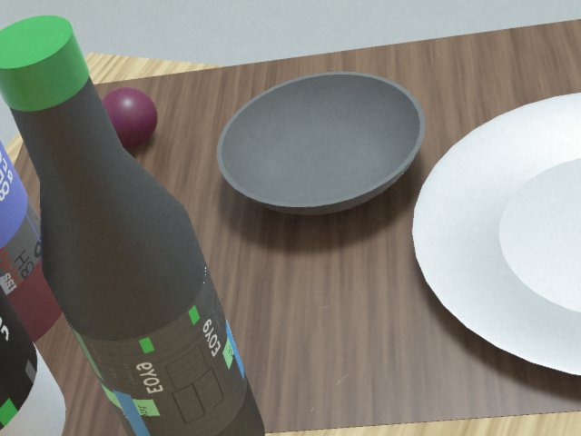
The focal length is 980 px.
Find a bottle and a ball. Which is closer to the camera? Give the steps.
Bottle: pixel (121, 252), depth ≈ 35.3 cm
Ball: pixel (131, 115), depth ≈ 63.0 cm
Compare the depths: 35.3 < 63.0
Closer to the camera: bottle
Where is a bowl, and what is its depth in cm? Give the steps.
Pixel: (321, 142)
Endpoints: (220, 169), (423, 118)
Span in pixels = √((423 - 220)² + (169 - 118)²) = 209 px
Physical span ≈ 12.2 cm
Depth = focal length × physical span / span in pixels = 980 × 12.2 / 209 = 57.2 cm
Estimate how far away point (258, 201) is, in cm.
54.8
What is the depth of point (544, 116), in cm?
57.9
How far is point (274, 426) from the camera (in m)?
0.473
